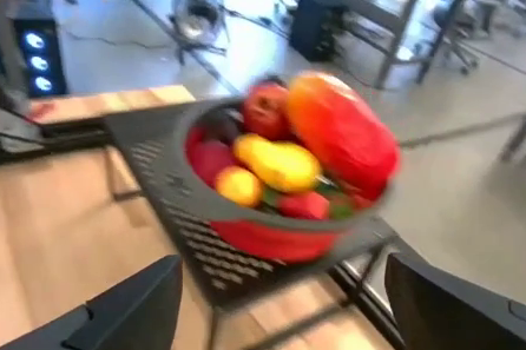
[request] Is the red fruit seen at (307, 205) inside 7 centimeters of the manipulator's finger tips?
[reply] no
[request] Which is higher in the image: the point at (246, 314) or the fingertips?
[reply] the fingertips
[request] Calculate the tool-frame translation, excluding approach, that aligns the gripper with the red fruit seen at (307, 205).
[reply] right: 2.6 centimeters, then down: 4.0 centimeters
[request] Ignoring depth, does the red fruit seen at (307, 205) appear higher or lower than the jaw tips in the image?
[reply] higher
